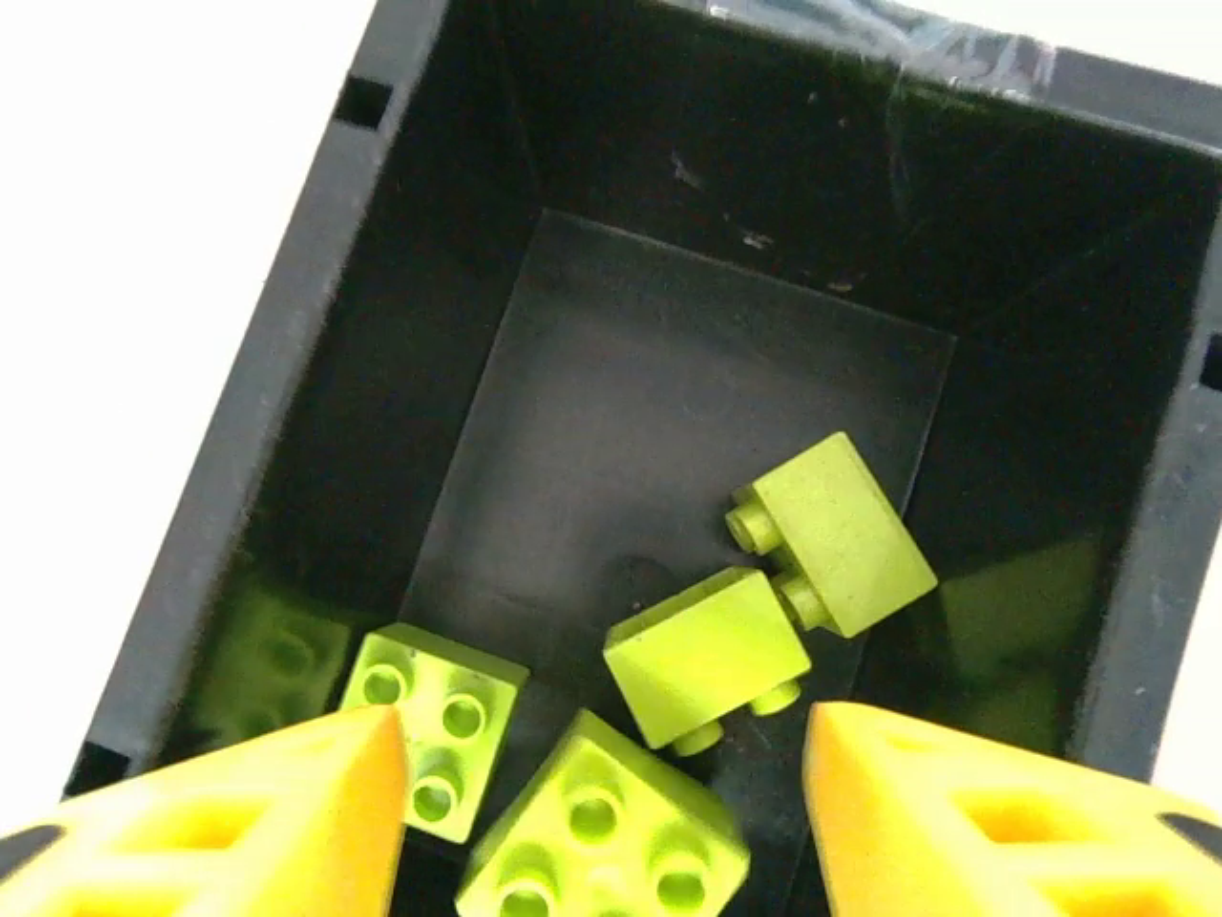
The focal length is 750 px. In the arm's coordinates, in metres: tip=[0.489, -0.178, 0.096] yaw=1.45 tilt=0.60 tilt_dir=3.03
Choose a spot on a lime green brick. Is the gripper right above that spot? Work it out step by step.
Lime green brick: pixel (608, 831)
Spot straight below the gripper: (606, 695)
Error right in the picture ≈ 0.000 m
Error up in the picture ≈ -0.018 m
Picture right, in the arm's axes = (cos(yaw), sin(yaw)) = (cos(1.45), sin(1.45)) = (0.121, 0.993)
Picture up, in the arm's axes = (-sin(yaw), cos(yaw)) = (-0.993, 0.121)
Move = error right × picture right + error up × picture up = 0.000 × (0.121, 0.993) + (-0.018) × (-0.993, 0.121) = (0.018, -0.002) m
New position = tip + move = (0.489, -0.178) + (0.018, -0.002) = (0.507, -0.180) m
Length of the move = √(0.018² + (-0.002)²) = 0.018 m
Lined up (within 0.02 m)? 0.018 < 0.02, so yes
